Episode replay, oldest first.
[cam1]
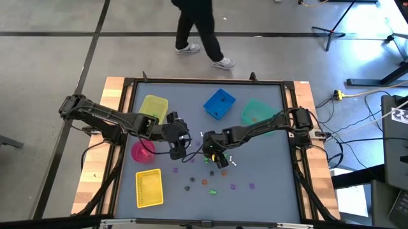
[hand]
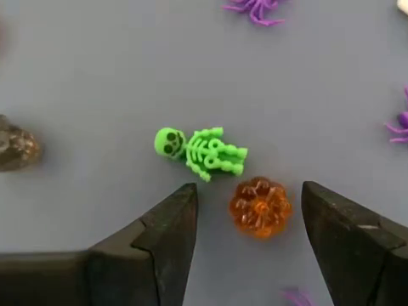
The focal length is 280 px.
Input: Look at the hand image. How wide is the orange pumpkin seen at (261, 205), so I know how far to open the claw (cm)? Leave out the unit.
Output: 2.2
